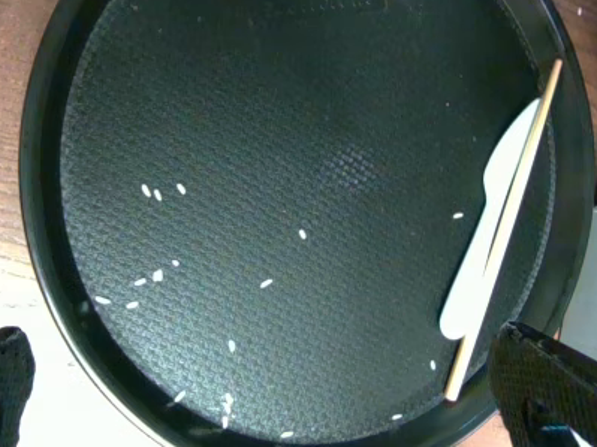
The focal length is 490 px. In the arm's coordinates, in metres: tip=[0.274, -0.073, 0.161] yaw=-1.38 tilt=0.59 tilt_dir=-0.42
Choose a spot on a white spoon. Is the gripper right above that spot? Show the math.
White spoon: at (503, 162)
Spot straight below the gripper: (144, 249)
Error right in the picture ≈ 0.236 m
Error up in the picture ≈ 0.051 m
Picture right, in the arm's axes = (cos(yaw), sin(yaw)) = (cos(-1.38), sin(-1.38)) = (0.190, -0.982)
Picture up, in the arm's axes = (-sin(yaw), cos(yaw)) = (0.982, 0.190)
Move = error right · picture right + error up · picture up = 0.236 · (0.190, -0.982) + 0.051 · (0.982, 0.190) = (0.095, -0.222) m
New position = tip + move = (0.274, -0.073) + (0.095, -0.222) = (0.369, -0.295) m
Length of the move = √(0.095² + (-0.222)²) = 0.241 m
Lined up (within 0.02 m)? 0.241 ≥ 0.02, so no
